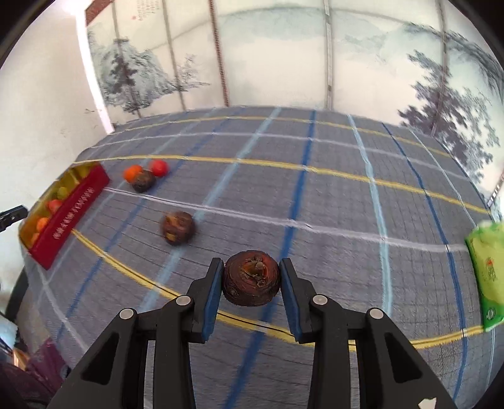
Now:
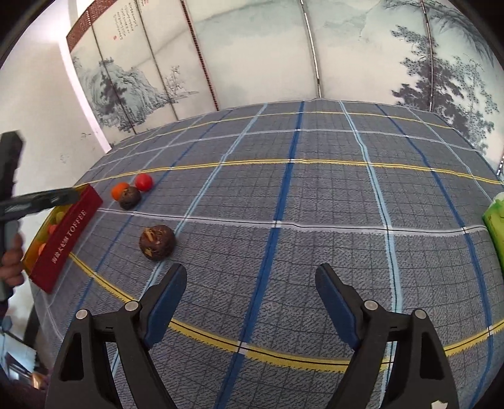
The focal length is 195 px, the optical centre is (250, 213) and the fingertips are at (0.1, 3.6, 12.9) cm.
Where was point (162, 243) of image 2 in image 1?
[186, 230]
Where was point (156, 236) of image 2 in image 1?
[179, 222]
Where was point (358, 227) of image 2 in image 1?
[359, 233]
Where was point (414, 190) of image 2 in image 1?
[408, 208]
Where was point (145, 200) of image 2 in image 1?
[159, 185]
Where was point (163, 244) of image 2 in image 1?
[186, 230]
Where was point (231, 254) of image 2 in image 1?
[250, 245]
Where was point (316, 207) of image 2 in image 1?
[325, 212]
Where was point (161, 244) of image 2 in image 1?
[184, 230]
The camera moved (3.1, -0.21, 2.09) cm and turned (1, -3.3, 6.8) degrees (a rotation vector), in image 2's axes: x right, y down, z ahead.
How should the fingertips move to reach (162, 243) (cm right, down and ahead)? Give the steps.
In image 1: (186, 230)
Lens distortion: too large to triangulate
Depth: about 16.9 cm
Right of the camera: about -8.4 cm
Down from the camera: about 2.8 cm
Offset = (right, down, depth) - fingertips = (-8.4, 2.8, 16.9) - (0.1, 3.6, 12.9) = (-8.5, -0.8, 4.0) cm
Is that point where the fingertips would close? no
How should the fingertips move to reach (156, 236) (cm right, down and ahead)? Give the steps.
In image 1: (179, 222)
Lens distortion: too large to triangulate
Depth: about 17.2 cm
Right of the camera: about -9.1 cm
Down from the camera: about 2.2 cm
Offset = (right, down, depth) - fingertips = (-9.1, 2.2, 17.2) - (0.1, 3.6, 12.9) = (-9.2, -1.4, 4.3) cm
Is that point where the fingertips would close? no
